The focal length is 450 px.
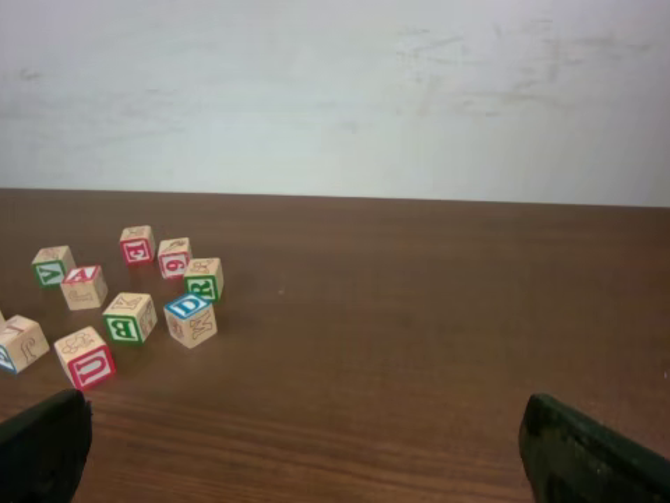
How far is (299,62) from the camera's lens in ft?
1.839

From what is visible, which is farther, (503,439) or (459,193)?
(459,193)

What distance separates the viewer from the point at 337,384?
1.092ft

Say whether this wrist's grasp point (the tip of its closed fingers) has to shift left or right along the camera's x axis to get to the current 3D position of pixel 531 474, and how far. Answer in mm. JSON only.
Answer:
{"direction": "right", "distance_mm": 46}

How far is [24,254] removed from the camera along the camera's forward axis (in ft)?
1.660

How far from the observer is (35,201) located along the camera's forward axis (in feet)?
2.119

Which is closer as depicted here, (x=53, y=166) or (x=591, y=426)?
(x=591, y=426)

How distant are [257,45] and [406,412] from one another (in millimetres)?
464

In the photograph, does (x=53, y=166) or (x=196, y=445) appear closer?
(x=196, y=445)

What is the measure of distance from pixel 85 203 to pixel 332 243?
0.385 meters

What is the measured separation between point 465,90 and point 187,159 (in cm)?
38.5

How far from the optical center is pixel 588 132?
22.18 inches

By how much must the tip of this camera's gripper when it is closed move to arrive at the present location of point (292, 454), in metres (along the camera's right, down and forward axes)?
(-0.020, 0.093, 0.188)

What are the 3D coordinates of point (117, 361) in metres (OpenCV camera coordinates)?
(-0.176, 0.089, 0.354)

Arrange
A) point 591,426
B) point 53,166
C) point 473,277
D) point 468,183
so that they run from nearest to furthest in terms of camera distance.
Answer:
point 591,426 → point 473,277 → point 468,183 → point 53,166

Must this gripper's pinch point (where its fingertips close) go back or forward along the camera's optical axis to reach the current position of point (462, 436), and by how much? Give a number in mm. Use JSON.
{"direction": "forward", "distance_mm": 201}

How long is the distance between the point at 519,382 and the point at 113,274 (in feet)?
1.305

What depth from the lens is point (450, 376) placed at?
341 mm

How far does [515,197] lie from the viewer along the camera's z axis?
61.4cm

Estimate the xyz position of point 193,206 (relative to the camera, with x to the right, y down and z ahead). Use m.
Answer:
(-0.200, -0.064, 0.623)

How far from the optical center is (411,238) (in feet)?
1.742

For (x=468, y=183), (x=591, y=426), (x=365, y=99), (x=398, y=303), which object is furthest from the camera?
(x=468, y=183)

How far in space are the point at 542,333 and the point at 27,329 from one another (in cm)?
41.7

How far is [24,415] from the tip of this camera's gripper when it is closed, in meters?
0.051

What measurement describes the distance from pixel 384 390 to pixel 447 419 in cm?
4.7

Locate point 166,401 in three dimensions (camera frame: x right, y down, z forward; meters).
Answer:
(-0.122, 0.108, 0.318)

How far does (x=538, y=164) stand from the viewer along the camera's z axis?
58.9cm
